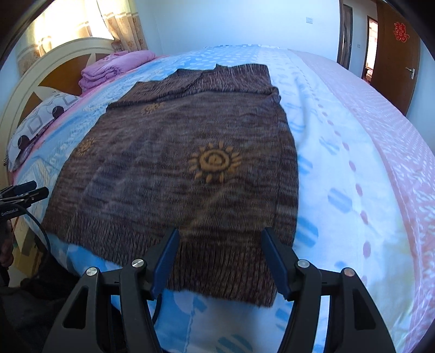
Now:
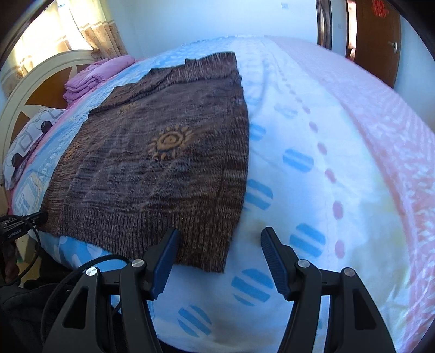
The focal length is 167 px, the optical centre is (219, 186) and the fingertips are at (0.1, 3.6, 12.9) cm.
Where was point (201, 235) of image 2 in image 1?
[257, 273]
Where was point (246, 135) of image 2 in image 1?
[296, 169]
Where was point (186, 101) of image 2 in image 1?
[225, 115]
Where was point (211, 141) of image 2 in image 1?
[262, 170]
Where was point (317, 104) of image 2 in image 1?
[354, 140]
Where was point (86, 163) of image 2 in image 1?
[107, 166]
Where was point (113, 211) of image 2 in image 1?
[143, 232]
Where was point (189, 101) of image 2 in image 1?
[230, 116]
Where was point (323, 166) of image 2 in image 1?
[359, 208]
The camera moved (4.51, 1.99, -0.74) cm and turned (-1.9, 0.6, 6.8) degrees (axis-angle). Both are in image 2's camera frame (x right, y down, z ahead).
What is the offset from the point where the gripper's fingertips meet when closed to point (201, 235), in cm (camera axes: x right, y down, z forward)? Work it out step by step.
Match in image 1: (257, 273)
Lens distortion: too large to triangulate
Depth ≈ 11.6 cm
Right of the camera = (x − centre x) × depth / focal length = (201 − 219) × 11.6 / 167 = -1.3 cm
Down from the camera = (y − centre y) × depth / focal length = (235 − 186) × 11.6 / 167 = 3.4 cm
From the fingertips = (right, down, depth) − fingertips = (-1.3, 3.4, 11.6) − (0.1, 3.6, 12.9) = (-1.4, -0.2, -1.3) cm
Between the fingers? yes
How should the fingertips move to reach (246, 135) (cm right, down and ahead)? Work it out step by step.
Match in image 1: (296, 169)
Lens distortion: too large to triangulate
Depth ≈ 16.1 cm
Right of the camera ≈ 2.7 cm
Down from the camera ≈ -5.1 cm
From the fingertips = (right, down, depth) − fingertips = (2.7, -5.1, 16.1) − (0.1, 3.6, 12.9) = (2.6, -8.7, 3.2) cm
Between the fingers? no
